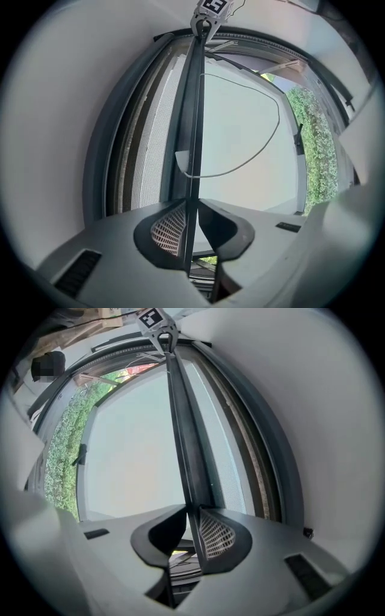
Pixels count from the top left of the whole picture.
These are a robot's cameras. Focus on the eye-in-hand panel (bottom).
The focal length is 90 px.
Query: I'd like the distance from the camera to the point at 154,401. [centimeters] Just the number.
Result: 32.8
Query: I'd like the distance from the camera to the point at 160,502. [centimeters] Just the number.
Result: 22.9
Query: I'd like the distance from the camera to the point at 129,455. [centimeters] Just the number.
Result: 28.5
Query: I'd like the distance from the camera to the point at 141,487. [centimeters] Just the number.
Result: 25.0
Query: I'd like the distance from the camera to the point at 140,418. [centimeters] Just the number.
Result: 31.8
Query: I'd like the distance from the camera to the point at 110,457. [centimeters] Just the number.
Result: 30.2
